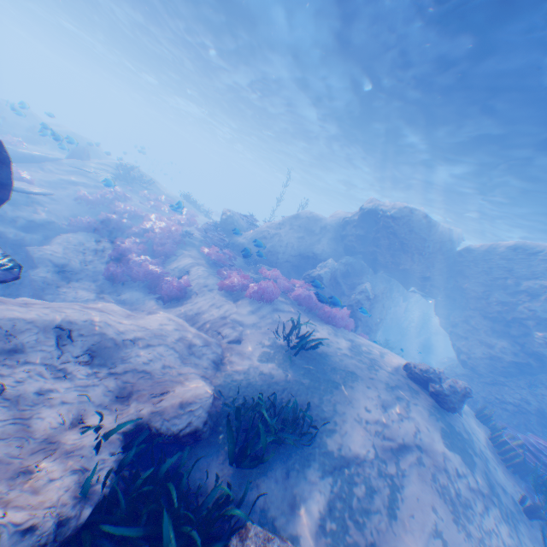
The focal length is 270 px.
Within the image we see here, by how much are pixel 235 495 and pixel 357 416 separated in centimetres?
351

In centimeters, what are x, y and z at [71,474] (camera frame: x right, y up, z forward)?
(-271, -270, 367)

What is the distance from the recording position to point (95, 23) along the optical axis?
2525cm

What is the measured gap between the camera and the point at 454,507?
591 cm

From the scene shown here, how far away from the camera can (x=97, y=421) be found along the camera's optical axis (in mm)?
4641

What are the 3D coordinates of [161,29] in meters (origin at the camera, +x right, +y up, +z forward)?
(-8.01, 17.40, 19.50)

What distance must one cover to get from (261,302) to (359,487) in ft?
21.4

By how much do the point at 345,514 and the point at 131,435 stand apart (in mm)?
4133

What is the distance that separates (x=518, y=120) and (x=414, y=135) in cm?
546

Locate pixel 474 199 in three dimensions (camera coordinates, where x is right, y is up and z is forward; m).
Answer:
(14.47, 5.31, 19.66)

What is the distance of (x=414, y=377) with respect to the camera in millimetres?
9117

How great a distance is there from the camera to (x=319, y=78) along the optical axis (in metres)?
15.2

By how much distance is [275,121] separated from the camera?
2553cm

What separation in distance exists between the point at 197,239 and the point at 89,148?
19.2 meters

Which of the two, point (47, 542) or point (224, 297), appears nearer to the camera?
point (47, 542)

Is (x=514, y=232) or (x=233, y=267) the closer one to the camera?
(x=233, y=267)

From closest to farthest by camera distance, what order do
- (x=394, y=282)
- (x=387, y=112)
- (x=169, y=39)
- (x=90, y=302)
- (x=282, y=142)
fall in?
(x=90, y=302) < (x=387, y=112) < (x=394, y=282) < (x=169, y=39) < (x=282, y=142)

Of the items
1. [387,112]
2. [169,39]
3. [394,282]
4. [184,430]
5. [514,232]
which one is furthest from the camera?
[514,232]

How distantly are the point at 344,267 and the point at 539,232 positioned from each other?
15.5 m

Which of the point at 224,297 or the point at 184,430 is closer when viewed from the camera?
the point at 184,430

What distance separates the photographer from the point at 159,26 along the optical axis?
1912 cm

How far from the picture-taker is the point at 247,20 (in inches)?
536

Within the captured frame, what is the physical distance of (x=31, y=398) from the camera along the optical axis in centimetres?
439
